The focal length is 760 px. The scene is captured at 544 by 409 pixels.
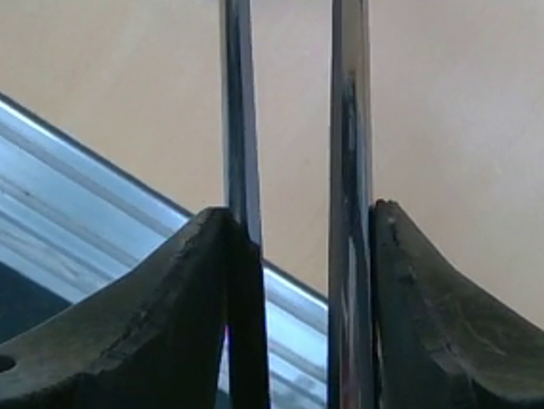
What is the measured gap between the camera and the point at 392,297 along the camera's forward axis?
0.337 feet

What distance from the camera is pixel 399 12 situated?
1.173 ft

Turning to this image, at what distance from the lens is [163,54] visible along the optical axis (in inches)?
14.96

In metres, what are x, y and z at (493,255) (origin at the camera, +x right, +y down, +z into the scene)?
(0.124, 0.028, 0.420)

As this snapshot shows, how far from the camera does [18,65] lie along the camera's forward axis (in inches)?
15.35

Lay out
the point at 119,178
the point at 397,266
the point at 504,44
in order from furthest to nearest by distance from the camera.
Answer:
the point at 119,178 → the point at 504,44 → the point at 397,266

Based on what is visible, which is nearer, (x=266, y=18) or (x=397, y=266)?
(x=397, y=266)

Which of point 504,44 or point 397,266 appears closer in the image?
point 397,266

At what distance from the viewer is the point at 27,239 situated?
1.439 ft

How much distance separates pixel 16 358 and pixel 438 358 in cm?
4.2

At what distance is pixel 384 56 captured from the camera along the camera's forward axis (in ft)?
1.210

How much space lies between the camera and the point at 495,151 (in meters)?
0.390

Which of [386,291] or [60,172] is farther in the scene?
[60,172]

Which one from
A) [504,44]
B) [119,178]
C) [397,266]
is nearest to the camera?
[397,266]

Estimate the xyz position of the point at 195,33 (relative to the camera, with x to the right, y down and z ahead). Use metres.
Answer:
(-0.038, -0.085, 0.373)

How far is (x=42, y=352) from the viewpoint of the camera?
8.2cm

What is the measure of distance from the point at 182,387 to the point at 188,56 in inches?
11.81

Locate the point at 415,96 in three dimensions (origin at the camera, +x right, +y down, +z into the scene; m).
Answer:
(0.073, -0.055, 0.379)

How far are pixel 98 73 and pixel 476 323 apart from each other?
1.089 feet

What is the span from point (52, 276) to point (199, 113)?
13.5 cm

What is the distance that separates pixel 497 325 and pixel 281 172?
0.323m

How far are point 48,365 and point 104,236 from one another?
0.364m

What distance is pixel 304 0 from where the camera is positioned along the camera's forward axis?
360 mm
